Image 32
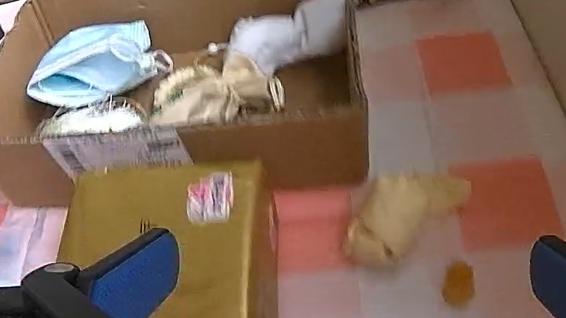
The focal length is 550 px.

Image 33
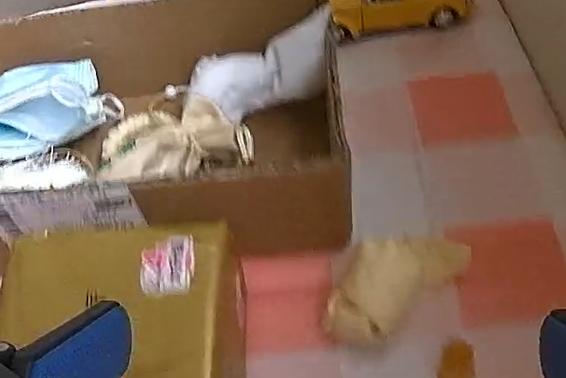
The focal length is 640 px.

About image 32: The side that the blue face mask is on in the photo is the left.
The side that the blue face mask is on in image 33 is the left.
